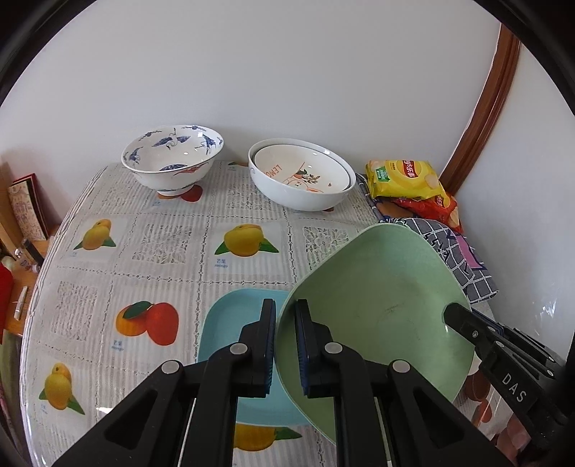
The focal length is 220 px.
Question: Determine whether the point at (144,255) is positioned farther from the camera than the point at (296,146). True or false?
Answer: false

Question: I need to know which of the point at (423,110) and the point at (271,353) is farther from the camera.
Answer: the point at (423,110)

Question: Is the distance from the camera to the point at (180,123) greater than the distance to the point at (328,263)? True or false?
Answer: true

Question: How far away does the point at (219,345) sit from the point where this was shot?
Answer: ~205 millimeters

Question: Please compute the straight-line distance between the point at (180,123) and the point at (328,263).
Answer: ~429 millimeters

